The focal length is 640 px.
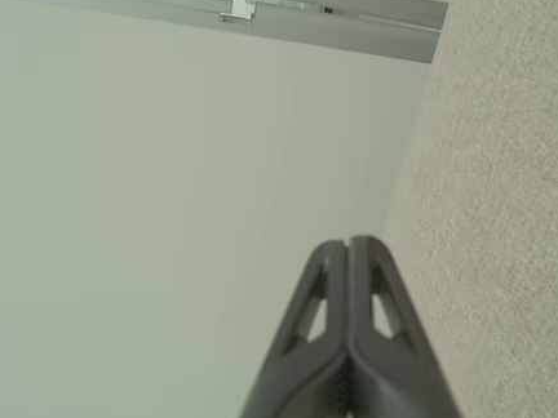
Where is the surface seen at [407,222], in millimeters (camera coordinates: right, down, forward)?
(79, 9, 388)

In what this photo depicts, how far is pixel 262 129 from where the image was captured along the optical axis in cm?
72.9

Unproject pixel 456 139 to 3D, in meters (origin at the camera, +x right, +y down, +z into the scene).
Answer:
(0.092, -0.035, 0.325)

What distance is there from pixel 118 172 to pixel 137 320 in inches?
8.42

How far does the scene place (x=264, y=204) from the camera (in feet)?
2.55

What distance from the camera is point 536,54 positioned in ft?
0.83

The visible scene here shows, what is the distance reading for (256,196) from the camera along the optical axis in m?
0.77

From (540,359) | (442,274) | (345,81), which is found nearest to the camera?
(540,359)

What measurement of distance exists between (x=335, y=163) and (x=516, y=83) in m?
0.49

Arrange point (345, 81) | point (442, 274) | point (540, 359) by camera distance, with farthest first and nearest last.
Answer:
point (345, 81)
point (442, 274)
point (540, 359)

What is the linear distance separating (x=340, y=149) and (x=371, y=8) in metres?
0.17

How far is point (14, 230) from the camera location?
0.78 meters

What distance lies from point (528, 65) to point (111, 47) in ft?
1.69

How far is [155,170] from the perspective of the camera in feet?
2.45

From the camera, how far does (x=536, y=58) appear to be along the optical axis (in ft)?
0.83

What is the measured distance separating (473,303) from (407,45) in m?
0.46

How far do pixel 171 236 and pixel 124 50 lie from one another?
0.757 feet

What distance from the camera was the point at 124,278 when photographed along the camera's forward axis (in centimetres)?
81.6

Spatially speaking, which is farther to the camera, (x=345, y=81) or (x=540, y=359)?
(x=345, y=81)

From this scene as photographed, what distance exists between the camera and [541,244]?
235mm

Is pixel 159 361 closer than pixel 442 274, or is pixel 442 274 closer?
pixel 442 274

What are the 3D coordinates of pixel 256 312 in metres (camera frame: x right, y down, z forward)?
(-0.031, 0.141, 0.857)
